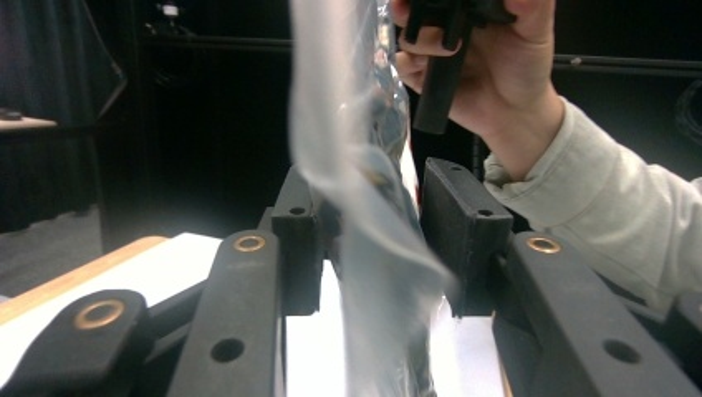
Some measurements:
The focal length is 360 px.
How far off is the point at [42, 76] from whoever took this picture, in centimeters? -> Around 189.7 cm.
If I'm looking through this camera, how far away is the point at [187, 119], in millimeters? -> Somewhere near 1294 mm.
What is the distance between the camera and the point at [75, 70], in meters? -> About 2.047 m.
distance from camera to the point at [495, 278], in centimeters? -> That's 8.4 cm.
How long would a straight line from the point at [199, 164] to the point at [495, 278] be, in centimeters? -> I get 138.4 cm.
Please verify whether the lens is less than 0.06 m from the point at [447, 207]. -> nope
